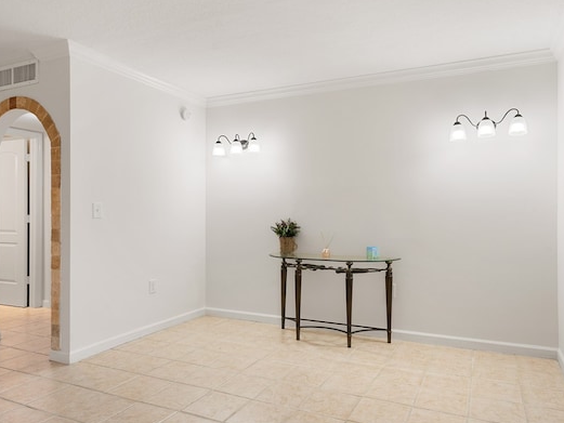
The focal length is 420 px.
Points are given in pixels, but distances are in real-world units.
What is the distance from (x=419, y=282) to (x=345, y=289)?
0.69 m

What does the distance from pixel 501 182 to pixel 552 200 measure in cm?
41

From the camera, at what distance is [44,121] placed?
3.51m

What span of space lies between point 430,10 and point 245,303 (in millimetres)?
3384

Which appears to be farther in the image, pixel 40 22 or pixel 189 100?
pixel 189 100

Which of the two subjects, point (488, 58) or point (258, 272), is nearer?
point (488, 58)

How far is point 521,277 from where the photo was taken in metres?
3.39

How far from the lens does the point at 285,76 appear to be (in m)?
4.04

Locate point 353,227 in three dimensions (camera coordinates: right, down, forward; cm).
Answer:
(71, 16, 410)

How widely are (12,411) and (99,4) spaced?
2.56 metres

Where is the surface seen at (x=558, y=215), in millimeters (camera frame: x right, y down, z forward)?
(2235, 35, 3235)

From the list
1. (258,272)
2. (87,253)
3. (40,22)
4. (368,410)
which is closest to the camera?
(368,410)

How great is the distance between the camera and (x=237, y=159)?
474 cm

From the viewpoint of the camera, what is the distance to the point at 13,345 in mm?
3889

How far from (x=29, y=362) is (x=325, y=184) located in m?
2.96

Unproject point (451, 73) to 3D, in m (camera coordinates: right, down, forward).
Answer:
(1.52, -1.24, 3.63)

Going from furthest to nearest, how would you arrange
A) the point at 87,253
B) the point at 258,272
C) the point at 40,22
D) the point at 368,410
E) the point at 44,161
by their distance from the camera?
the point at 44,161 → the point at 258,272 → the point at 87,253 → the point at 40,22 → the point at 368,410

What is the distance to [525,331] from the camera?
3381 mm

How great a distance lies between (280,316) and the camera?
4.45 metres

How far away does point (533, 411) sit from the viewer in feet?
7.99

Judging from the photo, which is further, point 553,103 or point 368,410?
point 553,103

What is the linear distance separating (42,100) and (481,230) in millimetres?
3866

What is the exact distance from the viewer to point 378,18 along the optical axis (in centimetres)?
280
